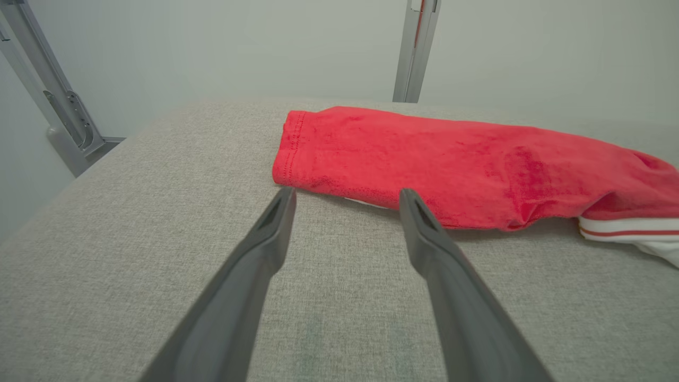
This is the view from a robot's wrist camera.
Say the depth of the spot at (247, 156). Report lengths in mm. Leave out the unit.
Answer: 276
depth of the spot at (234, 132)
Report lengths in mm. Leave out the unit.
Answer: 317
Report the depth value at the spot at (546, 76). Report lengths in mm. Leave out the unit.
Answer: 661
